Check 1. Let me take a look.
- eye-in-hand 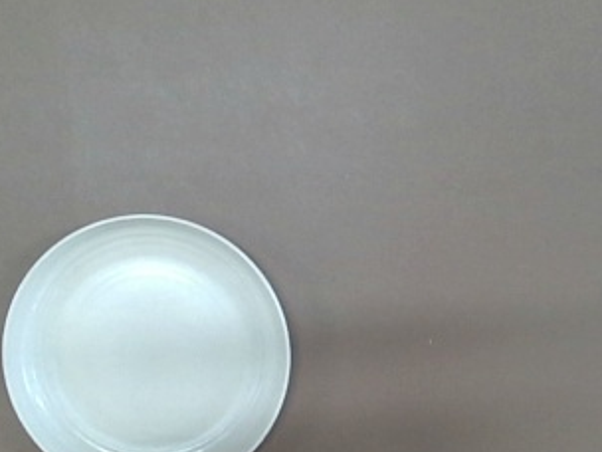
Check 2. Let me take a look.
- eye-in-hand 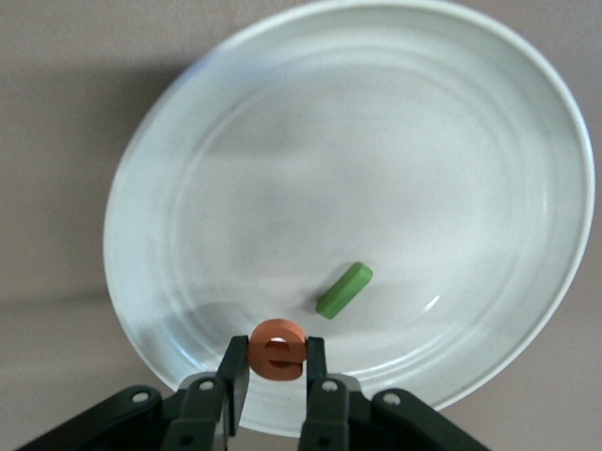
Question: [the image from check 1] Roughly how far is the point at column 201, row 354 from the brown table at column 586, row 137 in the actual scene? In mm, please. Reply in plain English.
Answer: Somewhere around 312 millimetres.

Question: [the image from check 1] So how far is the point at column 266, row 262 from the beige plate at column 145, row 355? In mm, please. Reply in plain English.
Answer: Approximately 109 millimetres.

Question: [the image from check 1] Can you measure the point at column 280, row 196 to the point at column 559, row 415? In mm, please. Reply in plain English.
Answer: My estimate is 260 millimetres.

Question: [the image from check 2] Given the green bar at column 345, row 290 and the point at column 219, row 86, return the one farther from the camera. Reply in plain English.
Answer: That's the green bar at column 345, row 290.

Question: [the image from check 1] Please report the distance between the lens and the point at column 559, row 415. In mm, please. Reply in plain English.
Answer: Its depth is about 557 millimetres.

